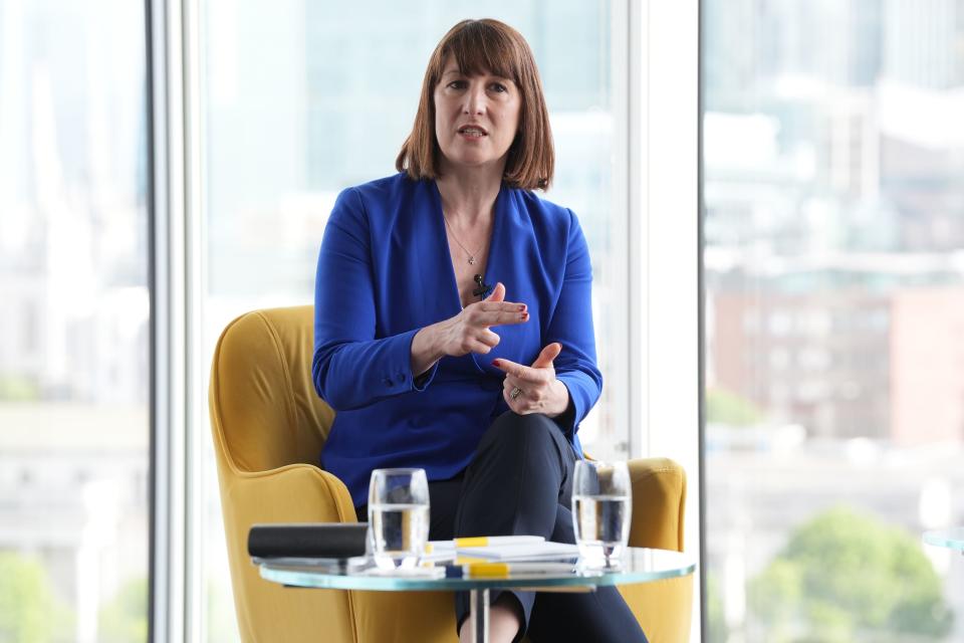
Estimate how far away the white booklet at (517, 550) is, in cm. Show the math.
Edge pixels: (456, 552), (578, 550)
Real size ≈ 12.8 cm
Apparent size = sqrt((578 - 456)^2 + (552 - 550)^2) = 122 px
Focal length ≈ 4020 px
Distance from the camera = focal length * real size / apparent size = 4020 * 12.8 / 122 = 421.8 cm
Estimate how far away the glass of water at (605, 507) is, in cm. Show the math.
Edge pixels: (601, 461), (601, 569)
Real size ≈ 11.3 cm
Apparent size = 569 - 461 = 108 px
Distance from the camera = focal length * real size / apparent size = 4020 * 11.3 / 108 = 420.6 cm
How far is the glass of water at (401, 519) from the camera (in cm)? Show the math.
Edge pixels: (397, 468), (400, 569)
Real size ≈ 10.5 cm
Apparent size = sqrt((400 - 397)^2 + (569 - 468)^2) = 101 px
Distance from the camera = focal length * real size / apparent size = 4020 * 10.5 / 101 = 417.9 cm
